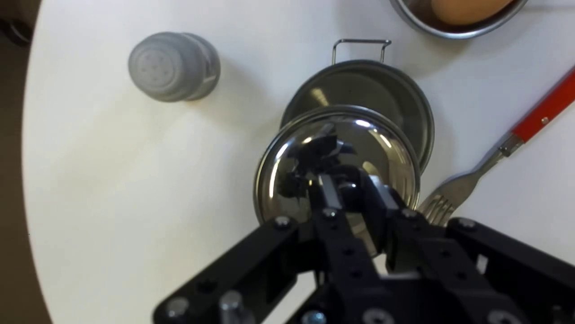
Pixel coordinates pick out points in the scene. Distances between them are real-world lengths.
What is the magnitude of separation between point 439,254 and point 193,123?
0.627 feet

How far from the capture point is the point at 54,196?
253 millimetres

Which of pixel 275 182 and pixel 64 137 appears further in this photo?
pixel 64 137

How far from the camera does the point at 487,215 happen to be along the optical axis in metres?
0.268

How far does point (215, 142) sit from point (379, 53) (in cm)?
13.4

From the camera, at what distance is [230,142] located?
9.65 inches

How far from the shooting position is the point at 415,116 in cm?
22.3

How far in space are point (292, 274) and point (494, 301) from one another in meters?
0.065

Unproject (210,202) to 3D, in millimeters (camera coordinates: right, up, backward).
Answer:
(-61, -30, -257)

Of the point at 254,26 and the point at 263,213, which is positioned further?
the point at 254,26

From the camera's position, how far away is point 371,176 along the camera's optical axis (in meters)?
0.167

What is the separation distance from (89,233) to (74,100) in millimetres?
104

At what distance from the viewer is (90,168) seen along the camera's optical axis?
248mm

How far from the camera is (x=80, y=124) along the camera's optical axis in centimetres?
24.0

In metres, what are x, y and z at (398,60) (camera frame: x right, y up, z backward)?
(0.078, 0.072, -0.233)

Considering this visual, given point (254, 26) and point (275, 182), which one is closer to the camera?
point (275, 182)

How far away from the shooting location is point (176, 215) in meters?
0.259

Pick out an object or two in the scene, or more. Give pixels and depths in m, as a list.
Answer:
- lid (348, 135): 0.185 m
- low steel pan (379, 85): 0.221 m
- shaker (174, 67): 0.164 m
